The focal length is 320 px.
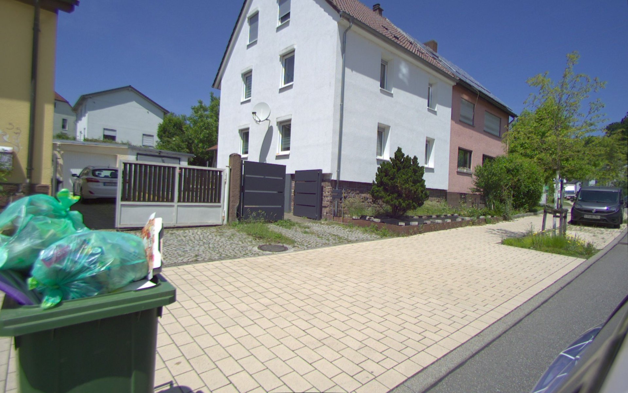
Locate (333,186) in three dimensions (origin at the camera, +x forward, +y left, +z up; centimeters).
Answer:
(1173, -86, 23)

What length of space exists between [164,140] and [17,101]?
114ft

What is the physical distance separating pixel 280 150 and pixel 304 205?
3.06 m

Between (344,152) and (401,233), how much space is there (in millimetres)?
3821

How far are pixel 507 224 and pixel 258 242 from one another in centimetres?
1100

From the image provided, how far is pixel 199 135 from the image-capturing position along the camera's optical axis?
30.5m

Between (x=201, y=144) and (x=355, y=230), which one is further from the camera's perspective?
(x=201, y=144)

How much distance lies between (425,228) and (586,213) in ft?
32.4

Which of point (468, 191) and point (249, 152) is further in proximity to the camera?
point (468, 191)

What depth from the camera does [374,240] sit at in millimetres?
8431

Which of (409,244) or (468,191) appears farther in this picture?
(468,191)

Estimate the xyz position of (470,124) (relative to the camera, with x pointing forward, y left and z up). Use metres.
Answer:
(19.06, -9.45, 3.85)

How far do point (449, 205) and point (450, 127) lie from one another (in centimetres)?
400

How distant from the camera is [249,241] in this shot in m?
7.47

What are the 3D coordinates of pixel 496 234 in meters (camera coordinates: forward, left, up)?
(10.25, -5.90, -1.28)

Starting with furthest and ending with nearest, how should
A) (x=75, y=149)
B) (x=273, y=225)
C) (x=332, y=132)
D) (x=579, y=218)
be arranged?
1. (x=75, y=149)
2. (x=579, y=218)
3. (x=332, y=132)
4. (x=273, y=225)

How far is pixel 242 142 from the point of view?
1665 centimetres

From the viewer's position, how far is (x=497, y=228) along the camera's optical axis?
1187cm

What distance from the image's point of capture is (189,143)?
3910 cm

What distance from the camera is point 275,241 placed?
7.66 meters

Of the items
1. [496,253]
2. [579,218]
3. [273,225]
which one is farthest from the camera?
[579,218]

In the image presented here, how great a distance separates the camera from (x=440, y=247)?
7.94m

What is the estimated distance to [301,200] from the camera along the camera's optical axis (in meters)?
12.4
